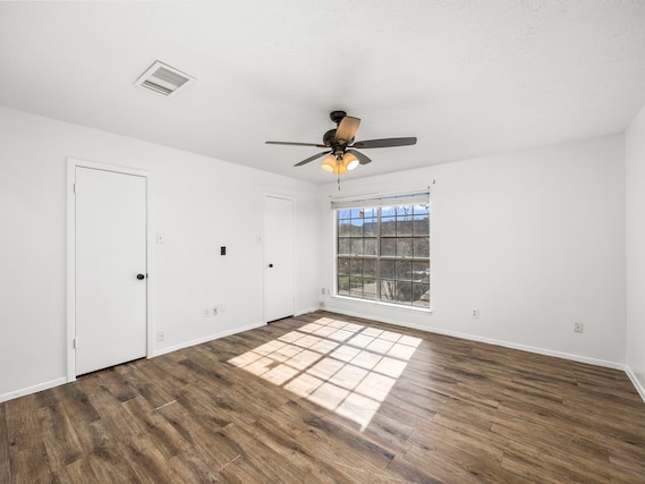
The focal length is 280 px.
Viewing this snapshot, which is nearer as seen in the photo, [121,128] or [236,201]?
[121,128]

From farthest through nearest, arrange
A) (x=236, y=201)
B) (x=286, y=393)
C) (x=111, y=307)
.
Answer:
1. (x=236, y=201)
2. (x=111, y=307)
3. (x=286, y=393)

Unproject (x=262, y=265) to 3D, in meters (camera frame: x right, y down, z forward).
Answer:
(-0.99, 0.39, 4.68)

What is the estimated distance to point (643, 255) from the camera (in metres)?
2.58

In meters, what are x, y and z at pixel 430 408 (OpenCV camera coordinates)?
(0.89, 1.38, 2.38)

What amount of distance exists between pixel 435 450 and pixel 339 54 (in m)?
2.64

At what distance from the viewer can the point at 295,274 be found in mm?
5235

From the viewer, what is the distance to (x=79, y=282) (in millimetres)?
2843

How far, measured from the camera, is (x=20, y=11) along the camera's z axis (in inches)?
56.6

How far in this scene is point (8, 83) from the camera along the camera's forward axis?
2.08 meters

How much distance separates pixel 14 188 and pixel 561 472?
4.61 meters

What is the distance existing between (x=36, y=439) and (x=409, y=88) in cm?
371

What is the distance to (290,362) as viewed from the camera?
325 centimetres

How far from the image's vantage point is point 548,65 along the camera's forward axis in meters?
1.91

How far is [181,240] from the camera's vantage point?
365cm

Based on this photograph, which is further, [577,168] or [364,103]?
[577,168]

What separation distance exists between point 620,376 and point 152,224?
5321 mm

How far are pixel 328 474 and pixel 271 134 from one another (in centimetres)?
296

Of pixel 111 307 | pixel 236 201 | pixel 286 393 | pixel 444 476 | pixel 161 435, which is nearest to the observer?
pixel 444 476

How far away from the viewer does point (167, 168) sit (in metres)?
3.52

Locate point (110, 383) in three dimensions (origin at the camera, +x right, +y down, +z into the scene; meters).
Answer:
(-2.05, 1.37, 2.73)

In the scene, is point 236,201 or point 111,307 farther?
point 236,201

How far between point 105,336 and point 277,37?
10.9 ft
